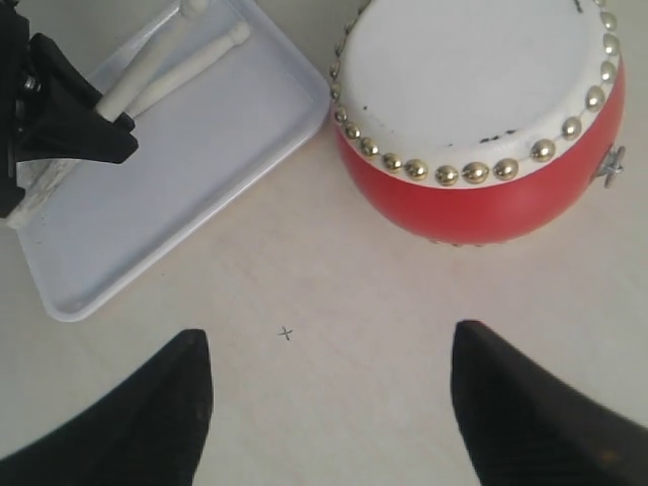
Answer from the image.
- Tell me how far into the scene the point at (x=243, y=210) sits, measured from the camera. [metres]
- about 0.347 metres
- Work out how far the white tray at (x=193, y=193) is from the camera's viewpoint. [metres]
- about 0.364 metres
- Say whether the red drum at (x=486, y=209) is located less than 0.3 metres from the camera that shot this. True or false?
- true
- Between the point at (x=583, y=92) and the point at (x=123, y=471), which is nearer the lens?
- the point at (x=123, y=471)
